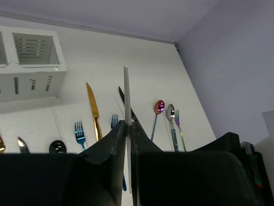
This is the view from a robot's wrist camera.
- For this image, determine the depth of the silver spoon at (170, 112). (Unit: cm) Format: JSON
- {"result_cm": 63.1}
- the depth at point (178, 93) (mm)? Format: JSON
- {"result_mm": 732}
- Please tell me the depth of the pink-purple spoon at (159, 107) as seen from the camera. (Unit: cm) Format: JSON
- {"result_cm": 61.0}
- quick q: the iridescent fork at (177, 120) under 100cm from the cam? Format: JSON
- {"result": true}
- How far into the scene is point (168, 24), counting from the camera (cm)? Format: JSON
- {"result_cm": 76.9}
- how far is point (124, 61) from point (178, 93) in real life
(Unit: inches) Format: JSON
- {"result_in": 10.8}
